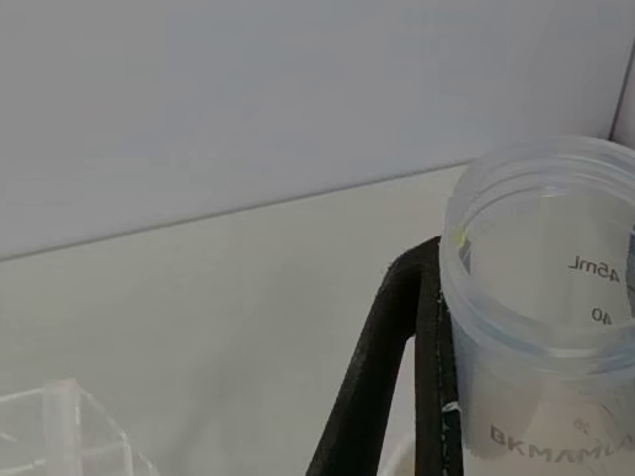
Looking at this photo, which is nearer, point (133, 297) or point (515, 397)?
point (515, 397)

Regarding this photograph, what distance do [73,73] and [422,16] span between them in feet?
0.349

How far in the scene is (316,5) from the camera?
0.252 meters

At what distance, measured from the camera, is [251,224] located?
316mm

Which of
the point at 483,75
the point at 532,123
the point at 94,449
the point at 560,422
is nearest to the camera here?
the point at 560,422

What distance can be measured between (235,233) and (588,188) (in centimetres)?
18.8

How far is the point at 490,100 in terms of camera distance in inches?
11.70

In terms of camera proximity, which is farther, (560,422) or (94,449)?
(94,449)

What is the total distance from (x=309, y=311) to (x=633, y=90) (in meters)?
0.149

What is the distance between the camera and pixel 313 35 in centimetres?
26.1

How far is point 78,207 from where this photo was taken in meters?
0.303

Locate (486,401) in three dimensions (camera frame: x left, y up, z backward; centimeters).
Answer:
(-2.9, -2.8, -13.5)

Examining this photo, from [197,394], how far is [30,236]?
0.087 meters

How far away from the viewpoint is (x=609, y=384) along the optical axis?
123 mm

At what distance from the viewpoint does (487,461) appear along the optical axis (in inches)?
5.71

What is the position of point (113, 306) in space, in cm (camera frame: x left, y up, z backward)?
(7.0, -2.5, -30.1)

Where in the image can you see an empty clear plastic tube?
[569, 335]

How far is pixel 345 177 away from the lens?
0.316 meters
